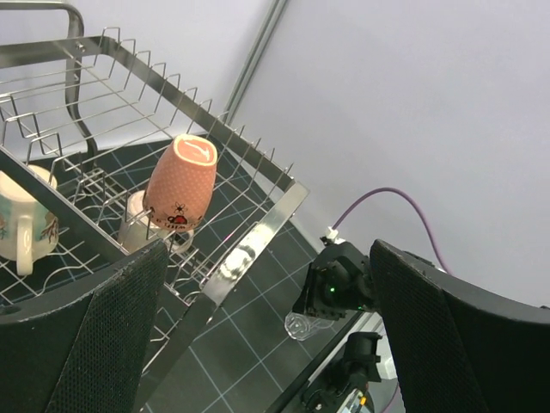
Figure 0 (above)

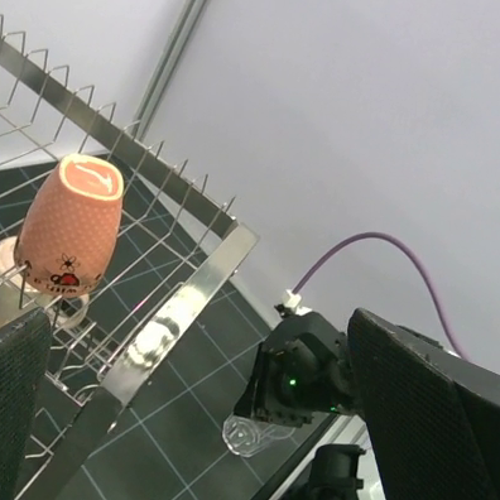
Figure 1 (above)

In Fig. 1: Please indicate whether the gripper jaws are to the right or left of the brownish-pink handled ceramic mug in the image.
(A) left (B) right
B
